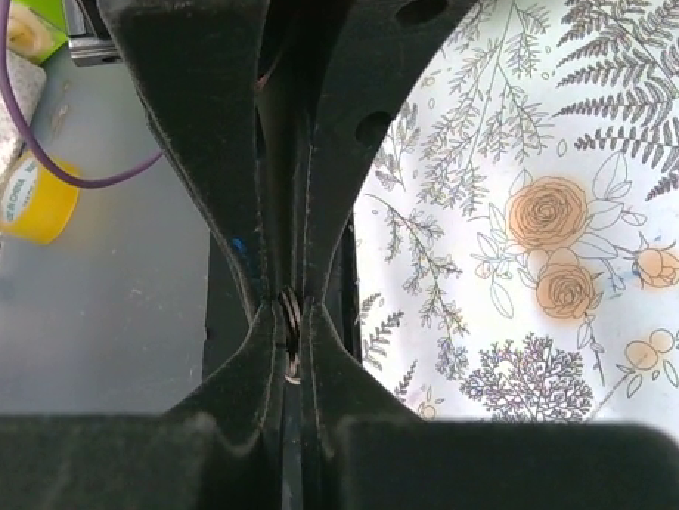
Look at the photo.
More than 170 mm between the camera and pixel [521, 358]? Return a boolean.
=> True
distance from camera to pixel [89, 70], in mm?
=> The camera is 687 mm from pixel [89, 70].
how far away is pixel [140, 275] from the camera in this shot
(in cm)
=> Maybe 49.0 cm.
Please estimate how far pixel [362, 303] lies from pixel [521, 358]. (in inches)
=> Somewhere around 3.9 in.
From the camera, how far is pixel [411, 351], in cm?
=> Roughly 31.7 cm.
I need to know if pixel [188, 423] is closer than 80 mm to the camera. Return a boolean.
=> True
